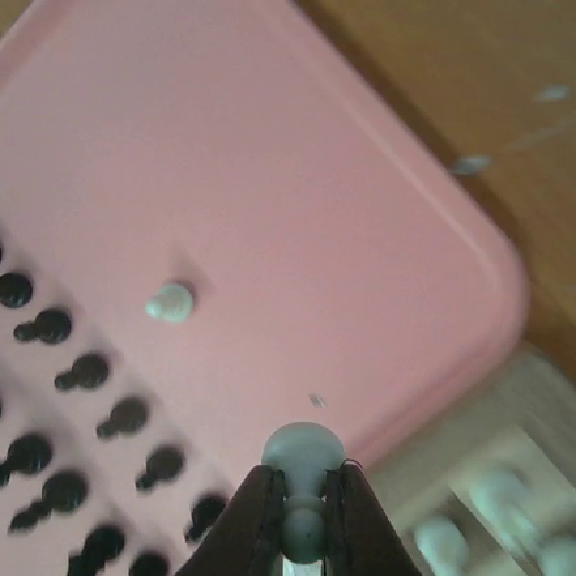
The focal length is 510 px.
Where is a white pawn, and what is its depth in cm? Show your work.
Pixel: (442, 542)
Edges: (428, 562), (466, 539)
Span in pixels = √((466 - 428)² + (562 - 539)²) = 44 px
Actual span ≈ 1.6 cm
Distance = focal length · actual span / span in pixels = 510 · 1.6 / 44 = 18.5 cm
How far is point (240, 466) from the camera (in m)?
0.215
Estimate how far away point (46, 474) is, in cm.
23.0
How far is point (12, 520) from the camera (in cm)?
22.2
